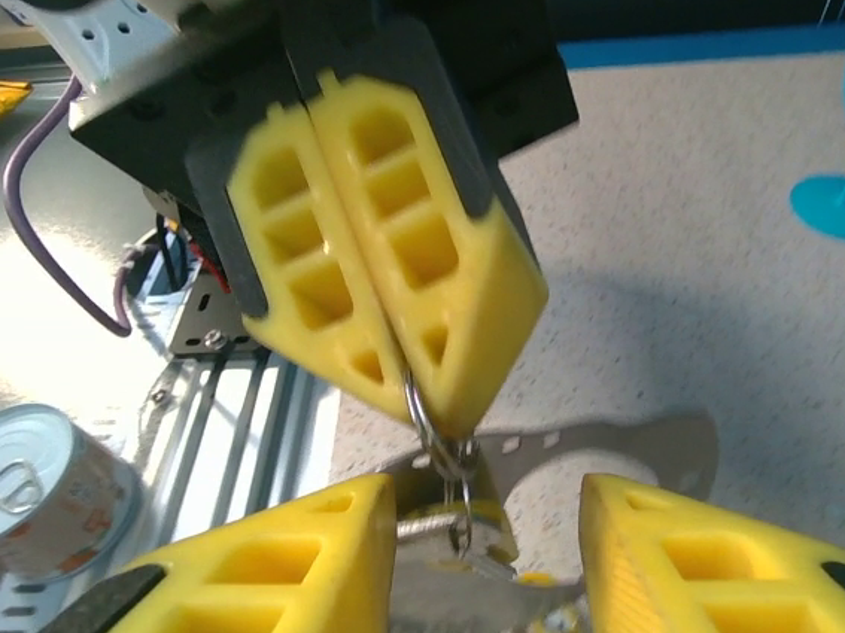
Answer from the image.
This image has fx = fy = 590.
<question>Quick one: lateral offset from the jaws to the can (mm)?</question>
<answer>206 mm left</answer>
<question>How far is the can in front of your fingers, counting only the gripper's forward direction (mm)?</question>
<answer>approximately 144 mm</answer>
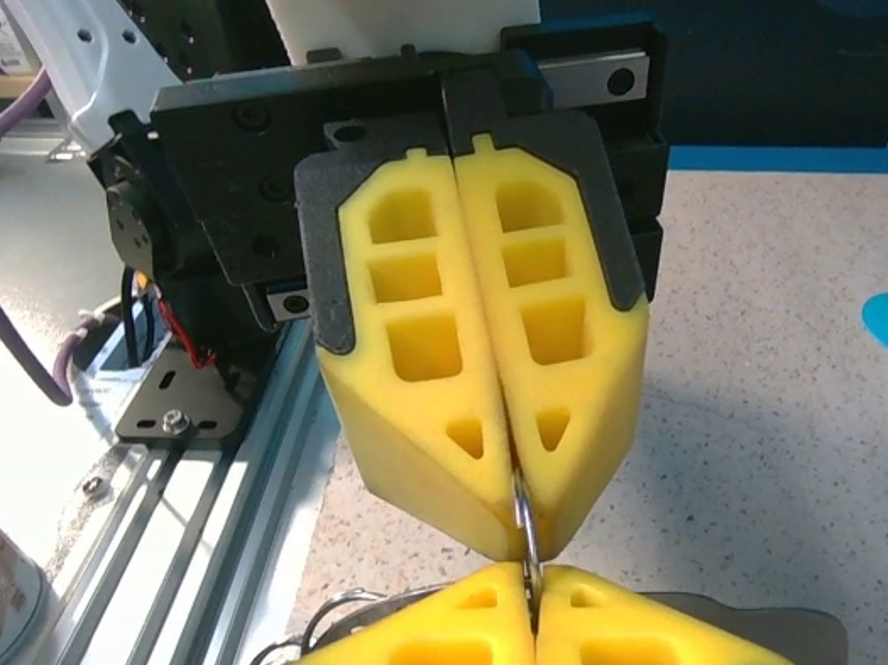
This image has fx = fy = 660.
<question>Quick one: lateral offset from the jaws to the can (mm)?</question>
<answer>222 mm left</answer>
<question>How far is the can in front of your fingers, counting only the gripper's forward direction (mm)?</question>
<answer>approximately 140 mm</answer>
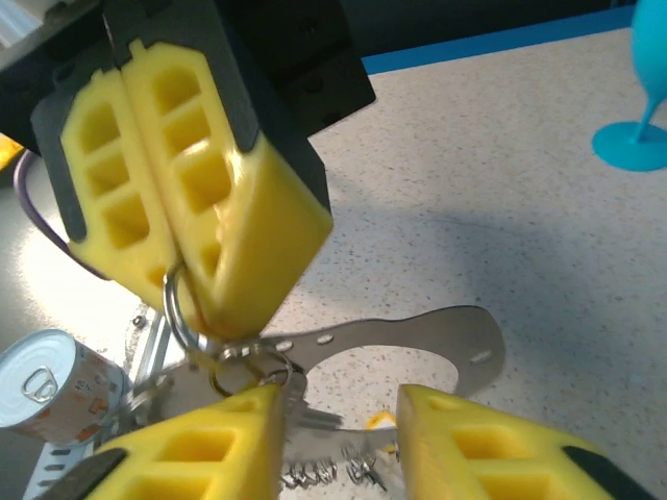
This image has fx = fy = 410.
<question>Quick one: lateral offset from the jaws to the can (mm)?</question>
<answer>195 mm left</answer>
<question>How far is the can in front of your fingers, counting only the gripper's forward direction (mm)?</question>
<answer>approximately 143 mm</answer>
